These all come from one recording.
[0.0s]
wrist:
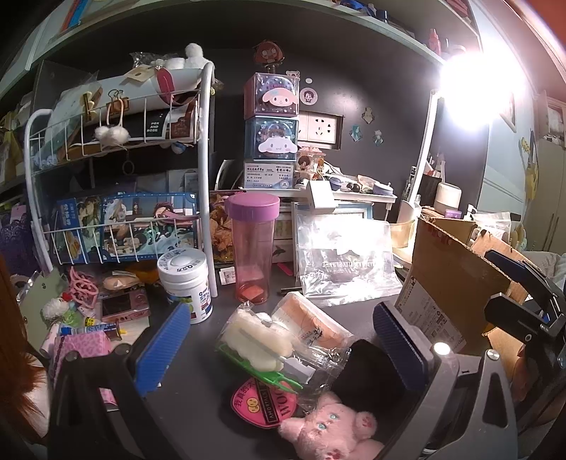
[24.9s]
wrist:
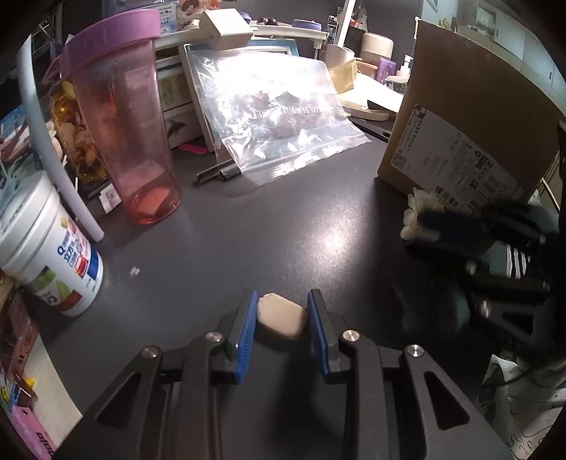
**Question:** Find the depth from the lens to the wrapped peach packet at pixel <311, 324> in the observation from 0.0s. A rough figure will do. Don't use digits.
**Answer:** Twenty-eight centimetres.

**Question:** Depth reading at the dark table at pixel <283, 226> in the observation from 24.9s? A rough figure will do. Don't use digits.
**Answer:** Seventeen centimetres.

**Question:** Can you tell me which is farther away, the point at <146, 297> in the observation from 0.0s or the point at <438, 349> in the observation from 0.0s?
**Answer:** The point at <146, 297> in the observation from 0.0s.

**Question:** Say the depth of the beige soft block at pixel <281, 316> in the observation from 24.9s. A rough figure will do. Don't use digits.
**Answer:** Twelve centimetres.

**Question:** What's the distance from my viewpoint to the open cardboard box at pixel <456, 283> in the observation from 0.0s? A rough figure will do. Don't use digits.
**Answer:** Eighteen centimetres.

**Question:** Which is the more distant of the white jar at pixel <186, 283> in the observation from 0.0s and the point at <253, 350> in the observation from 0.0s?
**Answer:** The white jar at pixel <186, 283> in the observation from 0.0s.

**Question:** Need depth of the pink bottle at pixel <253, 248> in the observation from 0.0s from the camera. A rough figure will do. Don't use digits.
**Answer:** Thirty centimetres.

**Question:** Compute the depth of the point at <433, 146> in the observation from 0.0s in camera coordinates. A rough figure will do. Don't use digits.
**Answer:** Fifty-eight centimetres.

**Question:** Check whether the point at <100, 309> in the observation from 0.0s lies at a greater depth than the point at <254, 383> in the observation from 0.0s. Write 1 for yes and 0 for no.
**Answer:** 1

